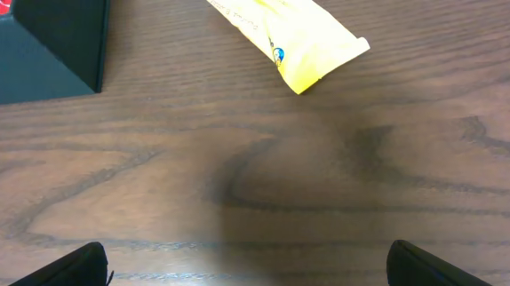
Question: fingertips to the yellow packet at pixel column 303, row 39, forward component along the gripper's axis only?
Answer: about 13.1 cm

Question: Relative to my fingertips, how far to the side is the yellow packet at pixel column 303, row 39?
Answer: right: 3.9 cm

